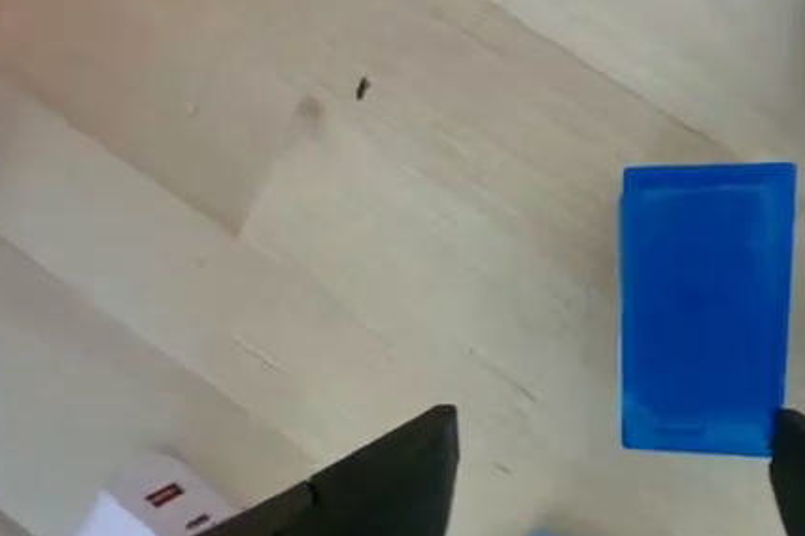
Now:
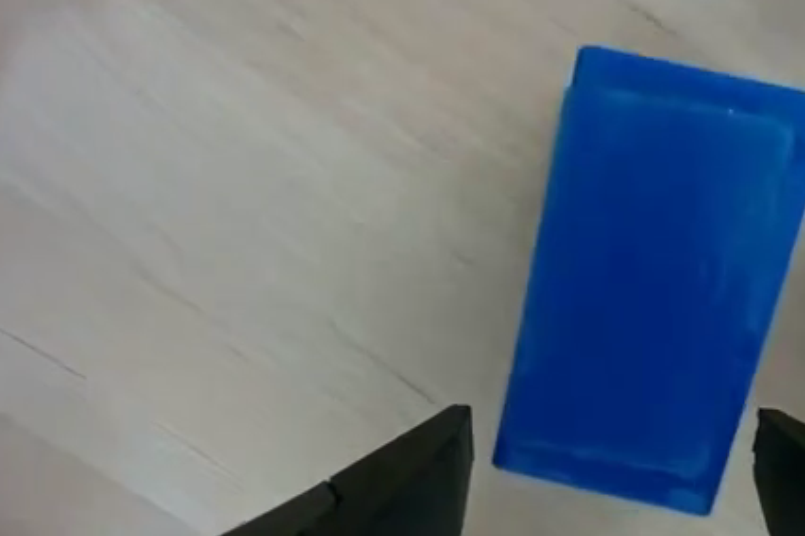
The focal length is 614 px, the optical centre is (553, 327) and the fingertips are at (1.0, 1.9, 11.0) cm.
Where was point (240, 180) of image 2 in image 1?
[411, 247]
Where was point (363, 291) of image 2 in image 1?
[493, 325]
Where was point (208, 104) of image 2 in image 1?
[392, 197]
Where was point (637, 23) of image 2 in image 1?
[681, 132]
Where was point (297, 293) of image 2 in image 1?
[447, 325]
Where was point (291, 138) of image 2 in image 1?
[446, 219]
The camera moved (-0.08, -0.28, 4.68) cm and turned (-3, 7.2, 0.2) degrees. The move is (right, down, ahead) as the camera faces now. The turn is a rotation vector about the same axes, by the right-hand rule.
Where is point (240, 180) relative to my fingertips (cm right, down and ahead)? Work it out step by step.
In image 1: (411, 247)
Lens distortion: small
Without the rotation = (411, 247) rotated by (3, -7.2, -0.2) degrees = (325, 211)
Shift in x = 325 - 240 = 85 px
Pixels from centre = 325 - 553 = -228 px
Depth = (focal length × move right - pixels from centre × move ahead) / shift = (614 × (-0.08) - (-228) × 4.68) / 85 = (-49.12 - (-1067.04)) / 85 = 1017.92 / 85 = 12.0 cm
Right of the camera = (x - centre x) × depth / focal length = (240 - 553) × 12.0 / 614 = -6.1 cm
Down from the camera = (y - centre y) × depth / focal length = (180 - 327) × 12.0 / 614 = -2.9 cm
From the fingertips = (right, down, depth) - fingertips = (-6.1, -2.9, 12.0) - (1.0, 1.9, 11.0) = (-7.1, -4.8, 1.0) cm
Between the fingers? no
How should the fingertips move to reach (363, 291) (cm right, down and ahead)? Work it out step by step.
In image 1: (493, 325)
Lens distortion: small
Without the rotation = (493, 325) rotated by (3, -7.2, -0.2) degrees = (413, 293)
Shift in x = 413 - 363 = 50 px
Pixels from centre = 413 - 553 = -140 px
Depth = (focal length × move right - pixels from centre × move ahead) / shift = (614 × (-0.08) - (-140) × 4.68) / 50 = (-49.12 - (-655.2)) / 50 = 606.08 / 50 = 12.1 cm
Right of the camera = (x - centre x) × depth / focal length = (363 - 553) × 12.1 / 614 = -3.7 cm
Down from the camera = (y - centre y) × depth / focal length = (291 - 327) × 12.1 / 614 = -0.7 cm
From the fingertips = (right, down, depth) - fingertips = (-3.7, -0.7, 12.1) - (1.0, 1.9, 11.0) = (-4.7, -2.6, 1.1) cm
Between the fingers? no
